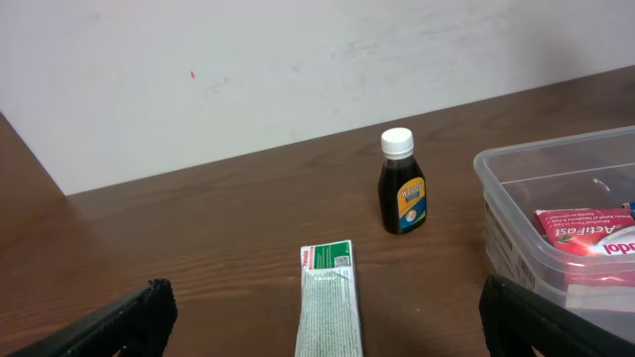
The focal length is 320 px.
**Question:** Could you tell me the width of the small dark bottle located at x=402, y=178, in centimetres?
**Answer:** 4.4 centimetres, roughly.

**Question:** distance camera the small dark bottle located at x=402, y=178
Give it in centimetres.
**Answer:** The small dark bottle located at x=402, y=178 sits about 31.5 centimetres away.

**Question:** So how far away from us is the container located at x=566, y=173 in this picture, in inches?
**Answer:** Its depth is about 10.8 inches.

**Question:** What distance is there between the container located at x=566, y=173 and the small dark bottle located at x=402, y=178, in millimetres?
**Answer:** About 137 millimetres, straight-line.

